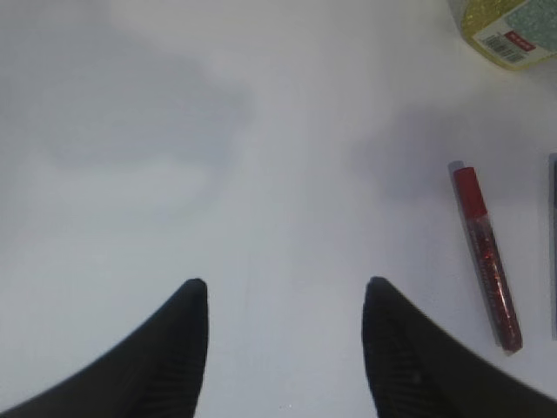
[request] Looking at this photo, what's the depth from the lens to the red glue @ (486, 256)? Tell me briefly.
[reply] Somewhere near 282 millimetres.
